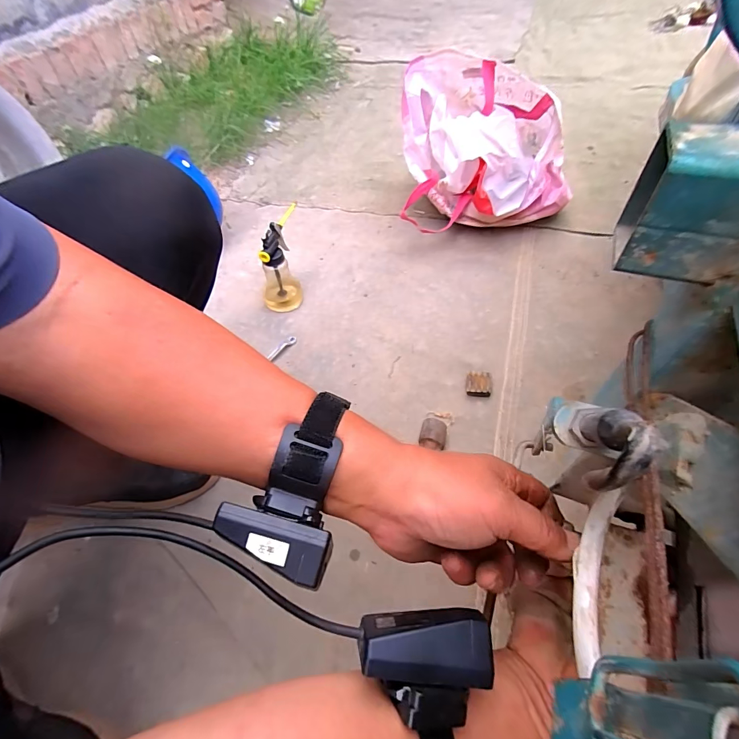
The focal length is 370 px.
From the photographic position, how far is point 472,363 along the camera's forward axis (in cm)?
64.9

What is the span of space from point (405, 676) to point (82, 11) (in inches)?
72.87

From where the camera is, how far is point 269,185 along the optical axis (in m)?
1.050

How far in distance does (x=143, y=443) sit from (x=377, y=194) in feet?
3.005

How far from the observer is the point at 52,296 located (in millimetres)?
185

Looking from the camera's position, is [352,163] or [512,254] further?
[352,163]

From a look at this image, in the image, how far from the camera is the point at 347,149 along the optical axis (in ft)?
3.801

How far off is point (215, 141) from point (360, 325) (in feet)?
2.788

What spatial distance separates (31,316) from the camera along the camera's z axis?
182 mm

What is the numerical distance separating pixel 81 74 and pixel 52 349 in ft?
4.948

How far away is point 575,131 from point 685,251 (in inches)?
47.65

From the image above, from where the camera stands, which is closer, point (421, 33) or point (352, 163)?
point (352, 163)

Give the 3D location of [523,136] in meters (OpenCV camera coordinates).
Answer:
(0.355, -0.537, 0.859)

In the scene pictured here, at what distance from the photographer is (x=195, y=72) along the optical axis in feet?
5.119

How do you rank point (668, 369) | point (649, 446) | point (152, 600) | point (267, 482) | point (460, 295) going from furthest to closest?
point (460, 295) > point (152, 600) > point (267, 482) > point (668, 369) > point (649, 446)

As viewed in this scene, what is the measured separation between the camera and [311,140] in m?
1.212

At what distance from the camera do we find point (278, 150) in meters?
1.169

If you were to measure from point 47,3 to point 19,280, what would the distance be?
5.306 feet

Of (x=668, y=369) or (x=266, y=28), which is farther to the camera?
(x=266, y=28)

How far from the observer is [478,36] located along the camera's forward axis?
5.331 feet

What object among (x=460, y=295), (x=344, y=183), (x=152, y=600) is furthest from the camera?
(x=344, y=183)

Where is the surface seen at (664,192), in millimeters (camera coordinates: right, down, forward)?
(89, -53, 112)

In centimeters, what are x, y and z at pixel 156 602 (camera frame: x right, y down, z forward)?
(-27.1, 29.5, 47.4)
